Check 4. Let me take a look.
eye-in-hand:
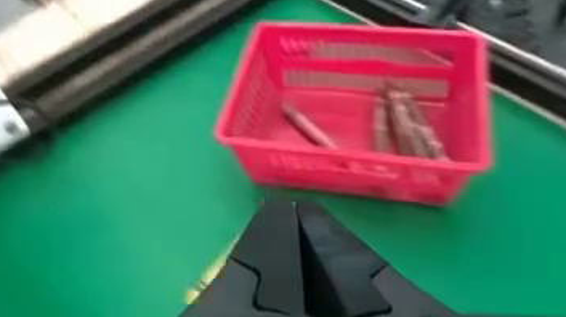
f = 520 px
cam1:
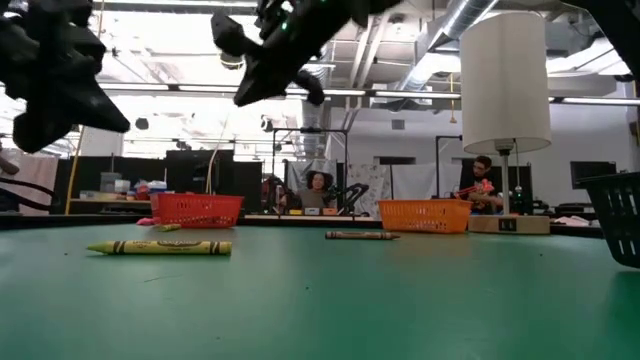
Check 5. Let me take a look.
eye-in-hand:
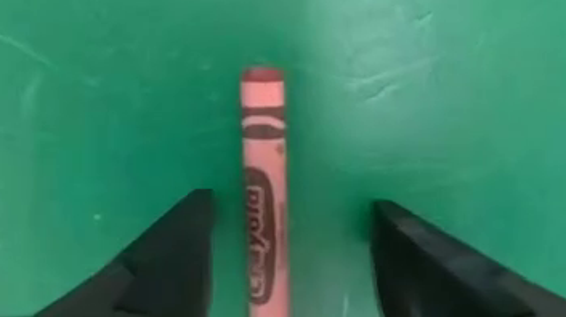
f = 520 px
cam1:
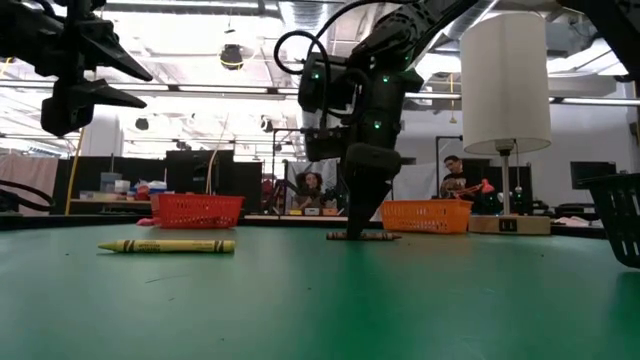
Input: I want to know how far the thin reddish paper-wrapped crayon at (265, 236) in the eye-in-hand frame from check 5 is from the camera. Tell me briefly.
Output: Roughly 4.1 inches from the viewpoint.
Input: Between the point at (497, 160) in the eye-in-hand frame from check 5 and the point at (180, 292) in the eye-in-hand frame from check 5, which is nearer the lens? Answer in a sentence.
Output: It looks like the point at (180, 292) in the eye-in-hand frame from check 5 is nearer.
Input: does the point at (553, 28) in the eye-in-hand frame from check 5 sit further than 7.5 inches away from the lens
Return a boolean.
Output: False
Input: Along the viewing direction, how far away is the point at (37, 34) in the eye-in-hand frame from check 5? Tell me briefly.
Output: 4.1 inches or so.
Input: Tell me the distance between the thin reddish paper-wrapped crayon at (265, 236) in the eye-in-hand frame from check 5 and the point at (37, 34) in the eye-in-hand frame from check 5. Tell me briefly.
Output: Close to 2.5 inches.
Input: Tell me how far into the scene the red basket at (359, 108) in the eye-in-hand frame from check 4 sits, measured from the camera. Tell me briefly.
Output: Roughly 15.1 inches from the viewpoint.
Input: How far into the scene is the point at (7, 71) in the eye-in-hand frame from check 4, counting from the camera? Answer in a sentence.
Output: Its depth is about 17.7 inches.
